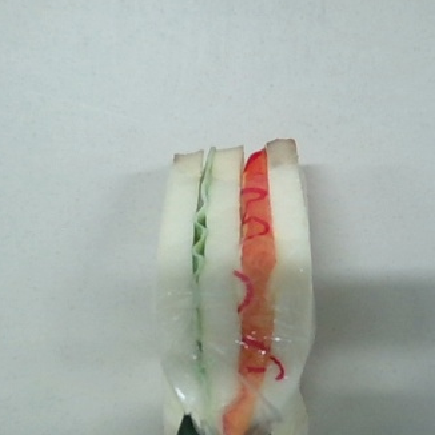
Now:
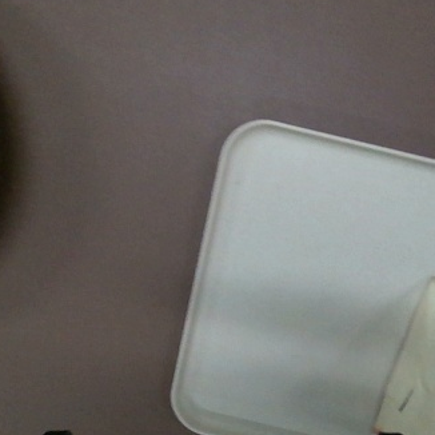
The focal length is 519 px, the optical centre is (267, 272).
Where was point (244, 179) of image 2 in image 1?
out of view
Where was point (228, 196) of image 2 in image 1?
out of view
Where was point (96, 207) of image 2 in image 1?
out of view
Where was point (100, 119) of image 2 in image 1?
out of view
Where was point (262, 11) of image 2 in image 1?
out of view
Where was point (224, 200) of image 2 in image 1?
out of view
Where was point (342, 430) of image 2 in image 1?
out of view
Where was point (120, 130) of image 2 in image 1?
out of view
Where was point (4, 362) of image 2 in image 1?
out of view
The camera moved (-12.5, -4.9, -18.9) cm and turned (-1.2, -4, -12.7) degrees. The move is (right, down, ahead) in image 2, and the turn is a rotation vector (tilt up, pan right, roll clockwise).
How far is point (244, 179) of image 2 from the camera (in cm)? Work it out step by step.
Match in image 1: out of view, so can't triangulate
Depth by eye ~ 40.7 cm
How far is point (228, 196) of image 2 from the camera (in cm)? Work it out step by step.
Match in image 1: out of view, so can't triangulate
Depth by eye ~ 41.0 cm
